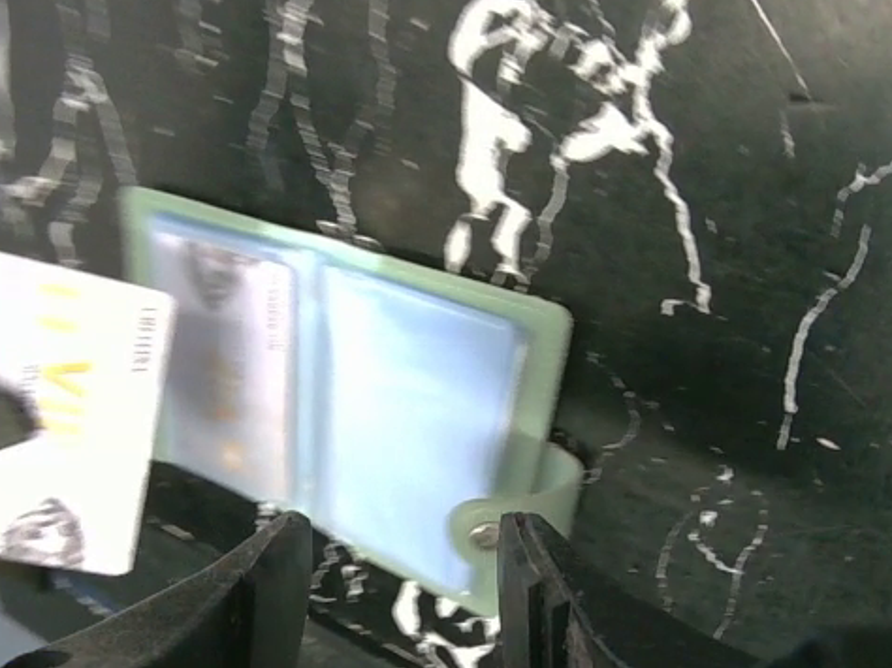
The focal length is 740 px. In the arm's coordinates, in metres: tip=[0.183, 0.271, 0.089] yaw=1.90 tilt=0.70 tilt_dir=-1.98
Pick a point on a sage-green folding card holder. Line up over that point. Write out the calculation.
Sage-green folding card holder: pixel (356, 388)
Where the gripper would land: (536, 417)
Offset right in the picture ≈ -0.058 m
Offset up in the picture ≈ -0.002 m
Picture right, in the arm's axes = (cos(yaw), sin(yaw)) = (cos(1.90), sin(1.90)) = (-0.323, 0.946)
Picture up, in the arm's axes = (-sin(yaw), cos(yaw)) = (-0.946, -0.323)
Move = offset right × picture right + offset up × picture up = -0.058 × (-0.323, 0.946) + (-0.002) × (-0.946, -0.323) = (0.021, -0.054) m
New position = tip + move = (0.183, 0.271) + (0.021, -0.054) = (0.204, 0.217) m
Distance to move = √(0.021² + (-0.054)²) = 0.058 m
Lined up before the move (within 0.02 m)? 0.058 ≥ 0.02, so no
